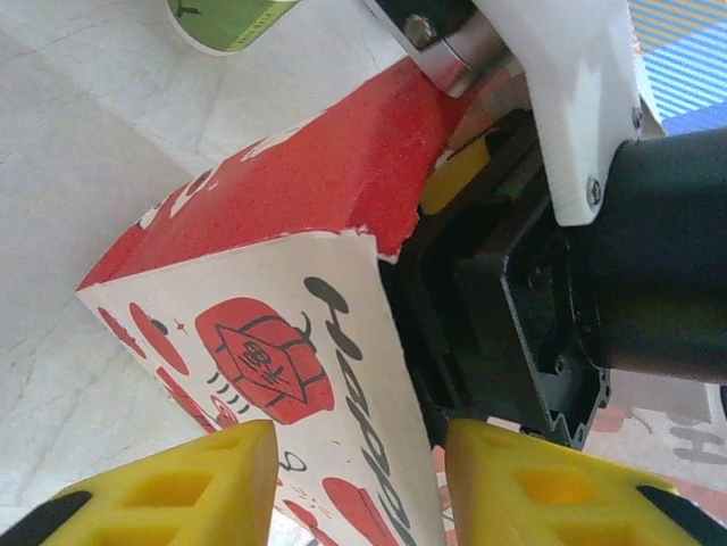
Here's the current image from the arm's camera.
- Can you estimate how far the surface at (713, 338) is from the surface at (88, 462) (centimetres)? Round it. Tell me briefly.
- About 31 cm, straight-line.
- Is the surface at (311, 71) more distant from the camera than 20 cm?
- yes
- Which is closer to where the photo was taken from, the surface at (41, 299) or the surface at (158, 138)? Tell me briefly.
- The surface at (41, 299) sits closer.
